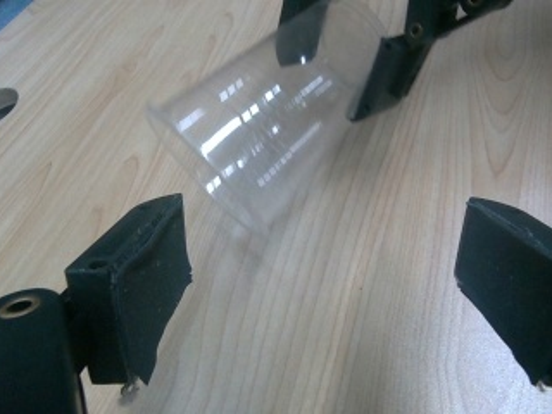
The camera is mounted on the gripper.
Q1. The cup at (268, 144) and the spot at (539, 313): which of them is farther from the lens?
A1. cup at (268, 144)

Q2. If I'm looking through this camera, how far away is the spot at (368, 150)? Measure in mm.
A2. 220

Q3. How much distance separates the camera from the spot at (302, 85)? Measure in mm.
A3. 165

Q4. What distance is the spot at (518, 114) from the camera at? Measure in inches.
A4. 8.4

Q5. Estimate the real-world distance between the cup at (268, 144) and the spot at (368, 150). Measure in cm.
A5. 9.0

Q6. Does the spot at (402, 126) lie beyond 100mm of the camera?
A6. Yep

